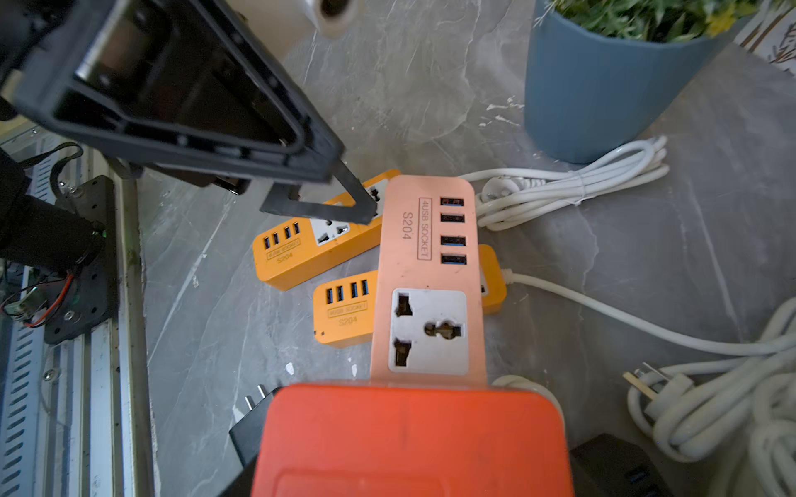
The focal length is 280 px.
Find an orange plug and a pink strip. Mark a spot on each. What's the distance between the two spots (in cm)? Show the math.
Orange plug: at (350, 312), depth ≈ 22.8 cm
Pink strip: at (426, 258), depth ≈ 11.1 cm
Difference in the image plane ≈ 6.9 cm
Depth difference = 22.8 - 11.1 = 11.7 cm
Distance = √(difference in the image plane² + depth difference²) = √(6.9² + 11.7²) = 13.6 cm
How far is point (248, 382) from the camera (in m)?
0.252
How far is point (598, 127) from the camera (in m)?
0.223
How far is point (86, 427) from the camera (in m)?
0.257
